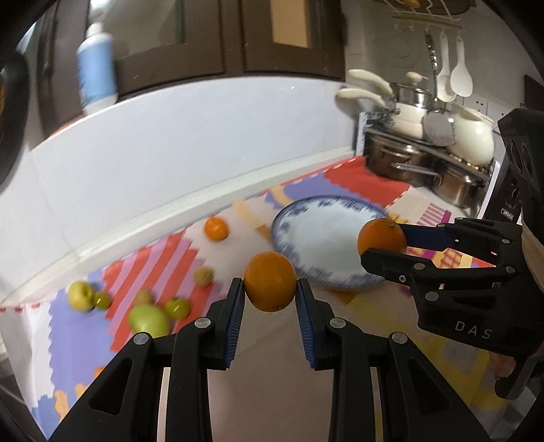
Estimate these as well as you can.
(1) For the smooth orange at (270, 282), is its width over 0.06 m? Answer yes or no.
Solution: No
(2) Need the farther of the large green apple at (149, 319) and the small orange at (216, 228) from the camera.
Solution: small orange
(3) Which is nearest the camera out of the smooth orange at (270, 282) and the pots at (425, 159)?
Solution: smooth orange
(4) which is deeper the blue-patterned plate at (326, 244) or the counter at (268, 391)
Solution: blue-patterned plate
